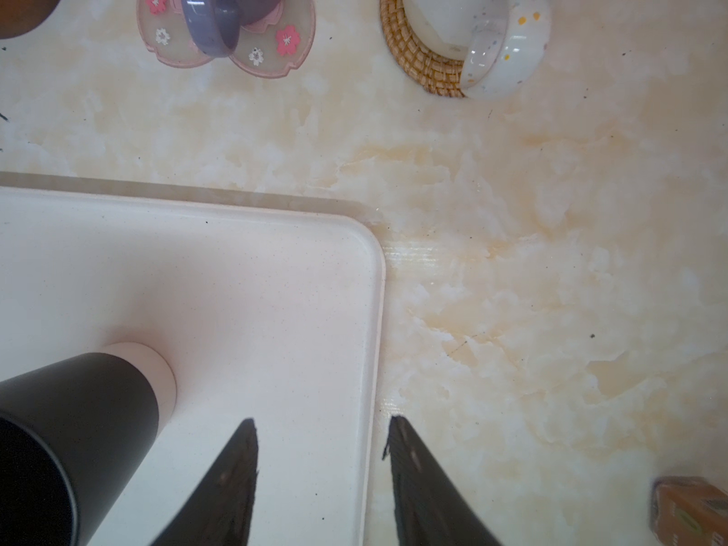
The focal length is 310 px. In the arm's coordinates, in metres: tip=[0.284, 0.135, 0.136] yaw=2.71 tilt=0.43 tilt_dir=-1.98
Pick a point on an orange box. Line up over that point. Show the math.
Orange box: pixel (680, 501)
Going straight down, the gripper lands at: (323, 334)
Error right in the picture: about 0.242 m
Error up in the picture: about -0.102 m
Picture right, in the arm's axes = (cos(yaw), sin(yaw)) = (cos(2.71), sin(2.71)) = (-0.908, 0.418)
Picture up, in the arm's axes = (-sin(yaw), cos(yaw)) = (-0.418, -0.908)
Move = error right * picture right + error up * picture up = 0.242 * (-0.908, 0.418) + (-0.102) * (-0.418, -0.908) = (-0.177, 0.194) m
New position = tip + move = (0.284, 0.135) + (-0.177, 0.194) = (0.107, 0.329) m
Length of the move = sqrt((-0.177)^2 + 0.194^2) = 0.263 m
Lined up already (within 0.02 m)? 0.263 >= 0.02, so no
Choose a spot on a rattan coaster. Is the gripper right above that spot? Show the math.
Rattan coaster: pixel (432, 69)
Going straight down, the gripper lands at: (323, 334)
Error right in the picture: about 0.071 m
Error up in the picture: about 0.167 m
Picture right, in the arm's axes = (cos(yaw), sin(yaw)) = (cos(2.71), sin(2.71)) = (-0.908, 0.418)
Picture up, in the arm's axes = (-sin(yaw), cos(yaw)) = (-0.418, -0.908)
Move = error right * picture right + error up * picture up = 0.071 * (-0.908, 0.418) + 0.167 * (-0.418, -0.908) = (-0.134, -0.122) m
New position = tip + move = (0.284, 0.135) + (-0.134, -0.122) = (0.150, 0.013) m
Length of the move = sqrt((-0.134)^2 + (-0.122)^2) = 0.181 m
Lined up (within 0.02 m)? 0.181 >= 0.02, so no
